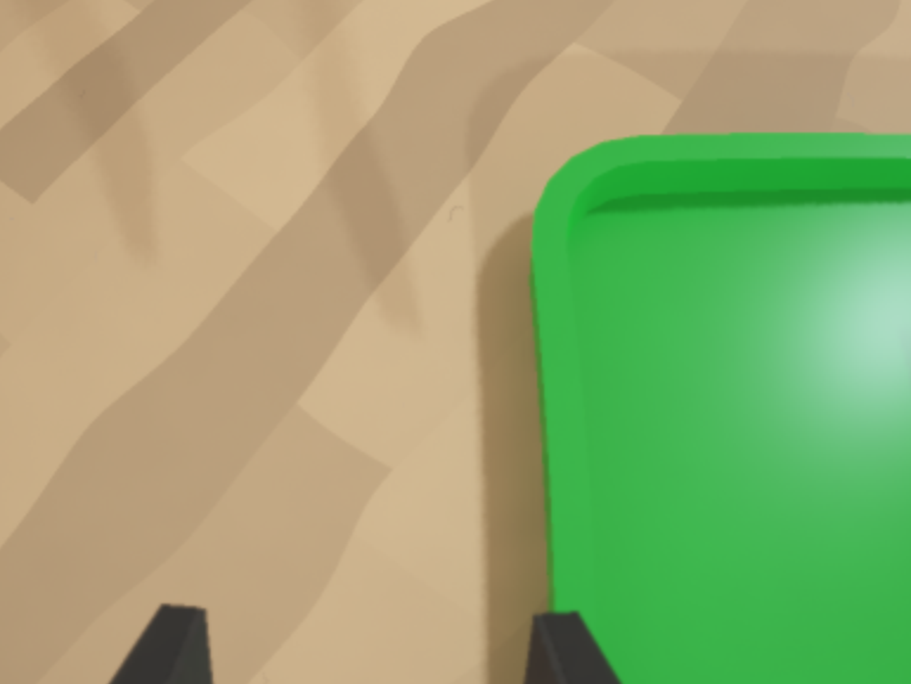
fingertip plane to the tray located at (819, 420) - 45 mm.
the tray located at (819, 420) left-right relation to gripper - Right.
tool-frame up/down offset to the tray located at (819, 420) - Up by 23 mm.
